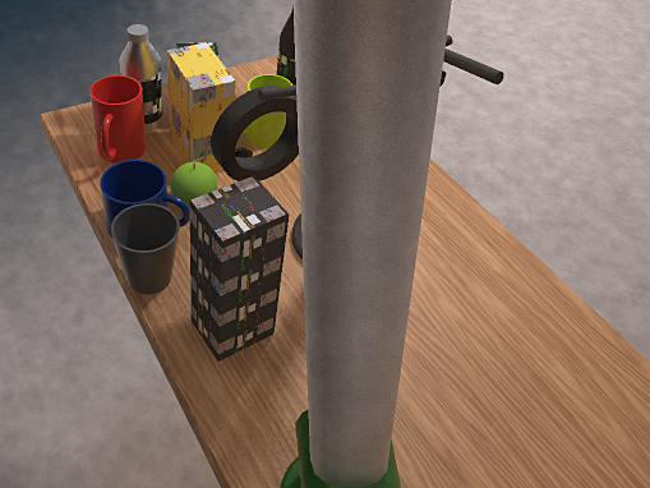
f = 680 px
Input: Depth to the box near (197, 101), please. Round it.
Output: About 34 inches from the camera.
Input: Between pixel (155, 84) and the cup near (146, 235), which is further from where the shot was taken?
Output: Pixel (155, 84) is deeper.
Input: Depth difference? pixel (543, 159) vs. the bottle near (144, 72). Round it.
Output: Roughly 53 inches.
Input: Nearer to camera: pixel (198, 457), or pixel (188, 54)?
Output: I'd say pixel (188, 54).
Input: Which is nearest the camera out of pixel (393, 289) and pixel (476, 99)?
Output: Pixel (393, 289) is closer to the camera.
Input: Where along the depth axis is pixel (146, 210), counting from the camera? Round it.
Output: 32 inches, roughly.
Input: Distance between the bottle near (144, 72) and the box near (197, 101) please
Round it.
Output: About 5 inches apart.
